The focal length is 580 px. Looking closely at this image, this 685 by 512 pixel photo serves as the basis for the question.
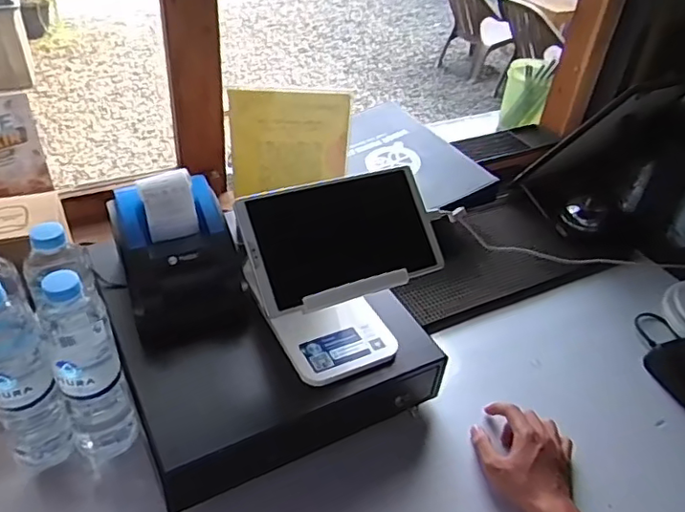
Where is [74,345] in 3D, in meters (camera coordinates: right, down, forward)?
(-0.249, 0.083, 0.537)

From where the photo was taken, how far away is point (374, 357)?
652 mm

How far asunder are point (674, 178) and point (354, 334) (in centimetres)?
62.2

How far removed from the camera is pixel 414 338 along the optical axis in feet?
2.256

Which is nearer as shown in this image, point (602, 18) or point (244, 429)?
point (244, 429)

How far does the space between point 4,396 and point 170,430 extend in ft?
0.552

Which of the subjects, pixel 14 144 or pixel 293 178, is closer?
pixel 293 178

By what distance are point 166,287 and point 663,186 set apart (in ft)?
2.661

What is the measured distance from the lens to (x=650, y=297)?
93.2cm

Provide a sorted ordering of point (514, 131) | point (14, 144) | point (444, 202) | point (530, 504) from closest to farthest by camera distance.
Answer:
point (530, 504) < point (14, 144) < point (444, 202) < point (514, 131)

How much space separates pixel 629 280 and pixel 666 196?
0.168m

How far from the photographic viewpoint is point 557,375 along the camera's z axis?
2.777 feet

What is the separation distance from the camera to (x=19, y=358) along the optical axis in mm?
538

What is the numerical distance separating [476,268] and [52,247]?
62.3 cm

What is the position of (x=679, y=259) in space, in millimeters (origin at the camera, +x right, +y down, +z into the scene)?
(605, 6, 1036)

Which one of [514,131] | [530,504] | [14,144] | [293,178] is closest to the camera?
[530,504]

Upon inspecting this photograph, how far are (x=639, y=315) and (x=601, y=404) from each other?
17.7 cm

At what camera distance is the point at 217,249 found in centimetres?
66.5

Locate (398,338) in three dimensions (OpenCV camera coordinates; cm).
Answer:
(6.6, 9.8, 68.1)

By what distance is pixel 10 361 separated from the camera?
533 millimetres

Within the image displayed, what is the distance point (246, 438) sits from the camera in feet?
2.014

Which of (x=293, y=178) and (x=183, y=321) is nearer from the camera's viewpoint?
(x=183, y=321)

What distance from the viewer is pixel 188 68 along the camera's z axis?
0.804 meters
